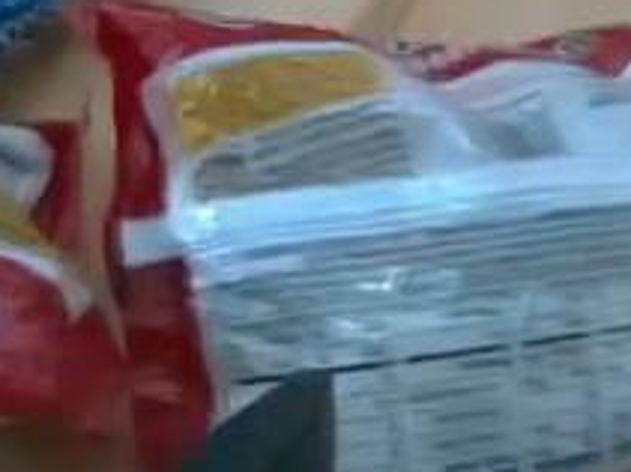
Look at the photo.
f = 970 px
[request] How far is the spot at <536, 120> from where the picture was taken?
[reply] 7.3 in
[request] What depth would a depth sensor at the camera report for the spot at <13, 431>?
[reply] 7.9 in
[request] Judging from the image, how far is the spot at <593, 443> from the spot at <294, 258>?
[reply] 2.5 in
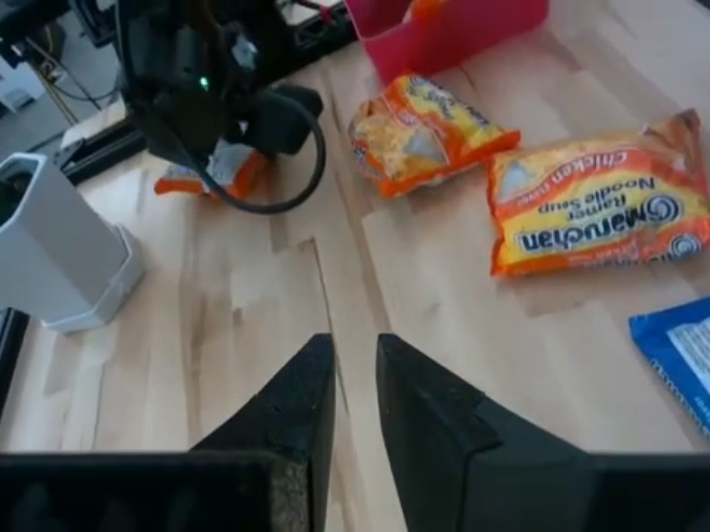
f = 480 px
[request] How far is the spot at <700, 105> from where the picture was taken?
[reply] 14.3 in
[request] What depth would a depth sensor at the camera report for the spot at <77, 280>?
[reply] 16.8 in
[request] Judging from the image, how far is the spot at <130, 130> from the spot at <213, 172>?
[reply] 10.3 in
